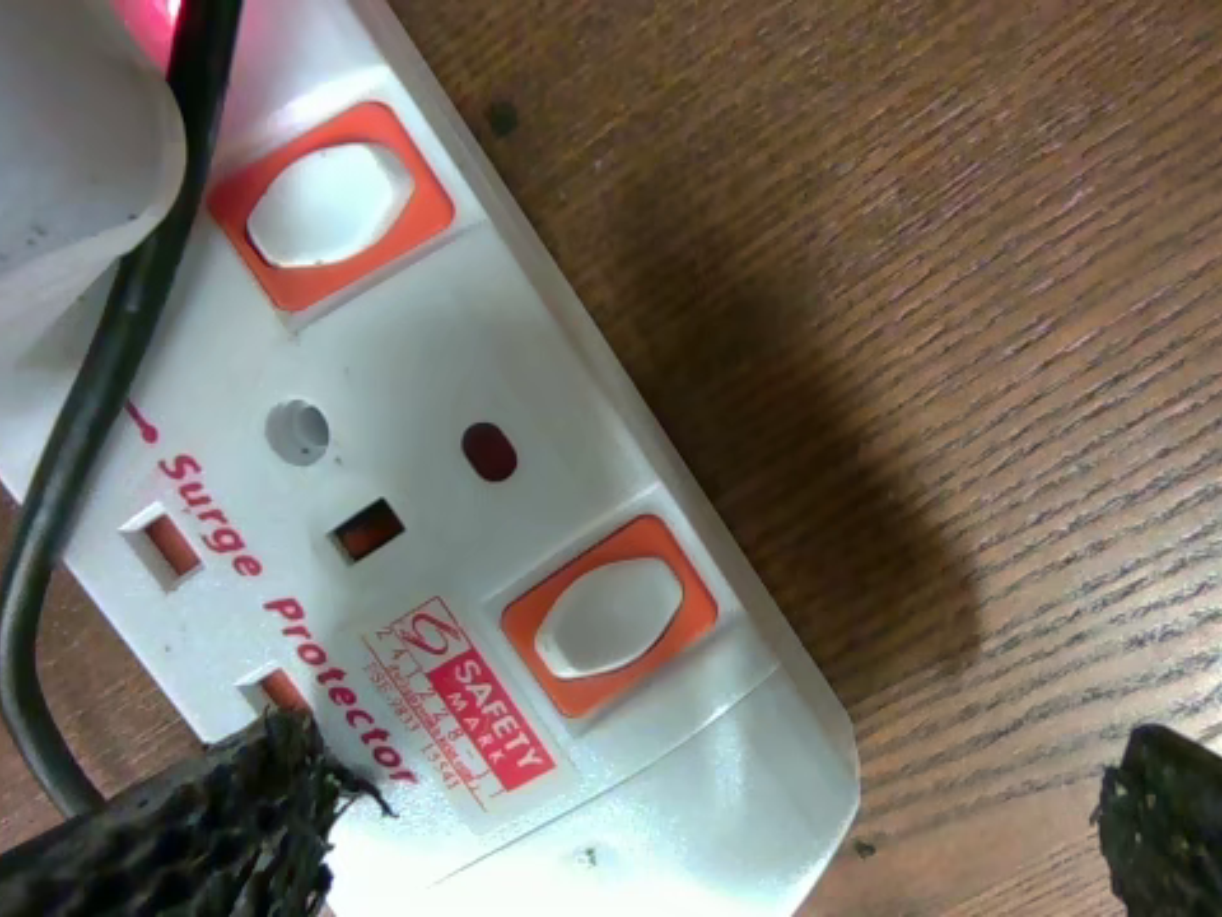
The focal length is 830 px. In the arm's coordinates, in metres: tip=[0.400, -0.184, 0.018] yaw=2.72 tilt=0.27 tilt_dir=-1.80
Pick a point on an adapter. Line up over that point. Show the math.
Adapter: pixel (24, 177)
Going straight down, the gripper lands at: (728, 739)
Offset right in the image: about -0.060 m
Offset up in the image: about 0.062 m
Image right, in the arm's axes = (cos(yaw), sin(yaw)) = (cos(2.72), sin(2.72)) = (-0.912, 0.409)
Image up, in the arm's axes = (-sin(yaw), cos(yaw)) = (-0.409, -0.912)
Move = offset right * image right + offset up * image up = -0.060 * (-0.912, 0.409) + 0.062 * (-0.409, -0.912) = (0.029, -0.081) m
Target = tip + move = (0.400, -0.184) + (0.029, -0.081) = (0.429, -0.265) m
Length of the move = sqrt(0.029^2 + (-0.081)^2) = 0.086 m
Lined up already (within 0.02 m)? 0.086 >= 0.02, so no
